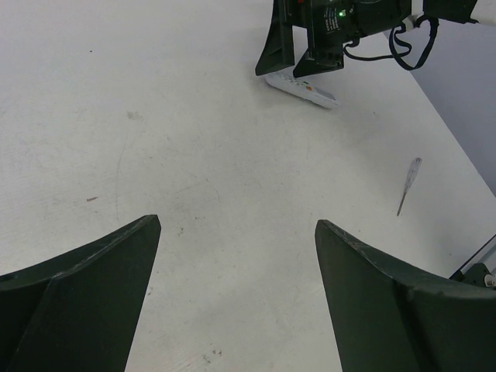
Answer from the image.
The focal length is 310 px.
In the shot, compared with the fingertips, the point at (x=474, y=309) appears lower.
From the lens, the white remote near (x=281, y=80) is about 20 inches away.
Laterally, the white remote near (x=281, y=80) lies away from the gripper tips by 2 inches right.
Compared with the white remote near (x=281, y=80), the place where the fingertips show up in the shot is lower.
